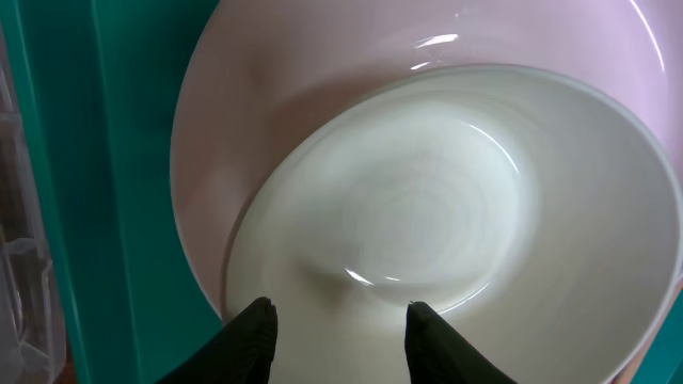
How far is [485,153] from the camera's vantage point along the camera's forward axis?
0.121 meters

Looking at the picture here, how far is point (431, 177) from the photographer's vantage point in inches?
4.81

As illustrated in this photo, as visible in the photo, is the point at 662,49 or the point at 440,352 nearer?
the point at 440,352

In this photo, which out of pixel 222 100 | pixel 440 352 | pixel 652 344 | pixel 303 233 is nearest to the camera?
pixel 440 352

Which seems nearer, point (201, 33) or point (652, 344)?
point (201, 33)

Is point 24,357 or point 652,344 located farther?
point 652,344

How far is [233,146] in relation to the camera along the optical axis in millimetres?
109

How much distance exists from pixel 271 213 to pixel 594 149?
110mm

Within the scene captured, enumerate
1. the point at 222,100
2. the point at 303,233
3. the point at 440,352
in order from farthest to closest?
the point at 303,233 > the point at 222,100 > the point at 440,352

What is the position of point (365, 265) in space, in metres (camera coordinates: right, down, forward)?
(0.009, 0.028, 0.132)

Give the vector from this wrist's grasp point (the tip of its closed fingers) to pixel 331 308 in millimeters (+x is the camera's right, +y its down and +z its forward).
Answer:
(-3, 11, 37)

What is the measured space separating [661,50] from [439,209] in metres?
0.085

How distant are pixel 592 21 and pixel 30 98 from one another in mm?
170

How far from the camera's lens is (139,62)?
0.357 ft

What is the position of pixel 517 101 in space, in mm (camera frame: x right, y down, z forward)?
(55, -29, 109)

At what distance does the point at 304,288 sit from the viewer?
0.128 m

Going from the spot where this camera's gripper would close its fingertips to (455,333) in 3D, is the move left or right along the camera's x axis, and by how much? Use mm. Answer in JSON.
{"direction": "right", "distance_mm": 25}

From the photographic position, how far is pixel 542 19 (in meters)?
0.107

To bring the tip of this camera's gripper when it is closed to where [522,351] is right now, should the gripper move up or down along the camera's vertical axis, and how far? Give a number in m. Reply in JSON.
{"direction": "down", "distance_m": 0.027}

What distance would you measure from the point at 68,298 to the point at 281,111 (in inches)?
4.01

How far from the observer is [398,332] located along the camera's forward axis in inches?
5.45

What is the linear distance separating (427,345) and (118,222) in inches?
4.56

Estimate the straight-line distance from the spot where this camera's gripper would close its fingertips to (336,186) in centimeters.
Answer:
4.4

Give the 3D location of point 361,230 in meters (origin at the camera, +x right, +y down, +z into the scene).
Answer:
(0.007, 0.014, 0.127)

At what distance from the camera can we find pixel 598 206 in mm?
120

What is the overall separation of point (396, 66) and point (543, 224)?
8.1 cm

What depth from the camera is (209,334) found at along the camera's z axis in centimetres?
14.9
